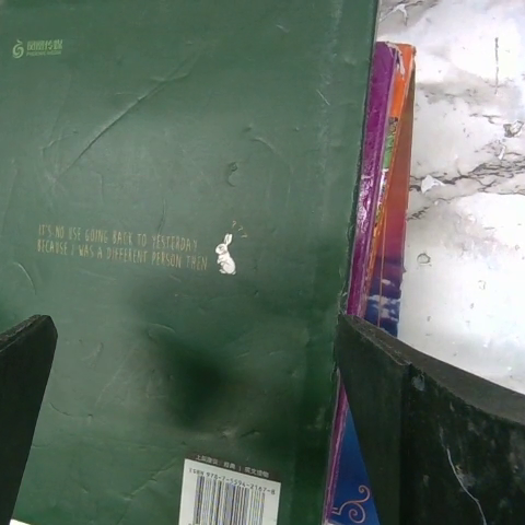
After a 10 centimetres push forward along its pointing axis, is the end effector still shy of the green book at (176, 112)? Write 1 for yes and 0 for no. 0
am I lined up on the green book to within 1 centimetre
Write 1 for yes and 0 for no. 0
